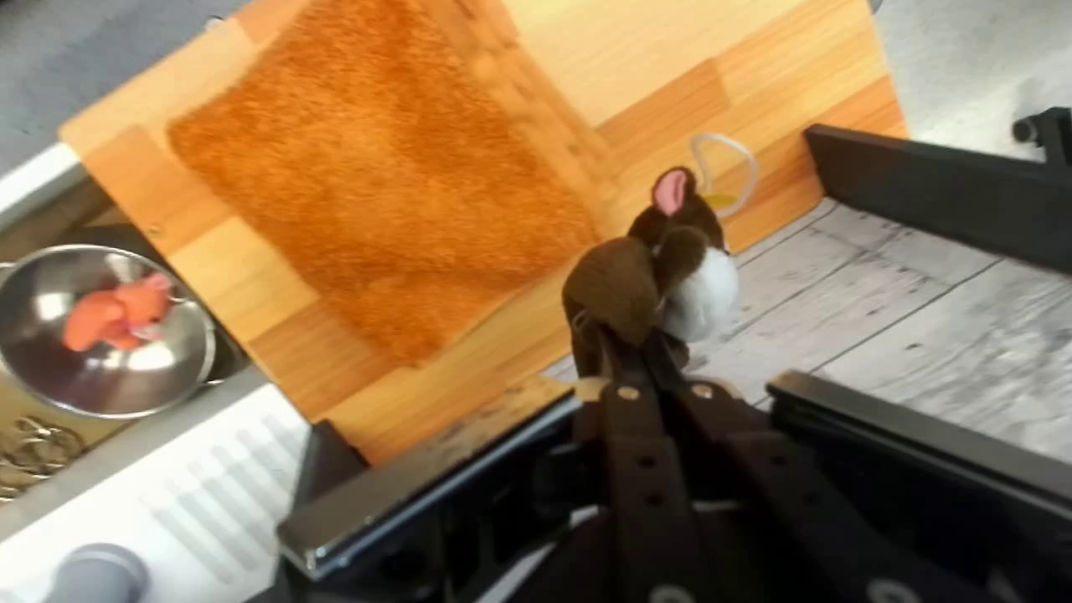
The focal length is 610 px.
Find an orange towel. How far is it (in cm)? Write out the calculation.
Position in the image: (358, 149)
Edge pixels: (271, 49), (496, 305)
Size in pixels = sqrt((496 - 271)^2 + (305 - 49)^2) = 341 px
Actual size ≈ 16.5 cm
Depth = focal length * actual size / size in pixels = 610 * 16.5 / 341 = 29.5 cm
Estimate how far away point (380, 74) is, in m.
0.29
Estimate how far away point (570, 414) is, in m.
0.12
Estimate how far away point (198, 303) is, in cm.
38.7
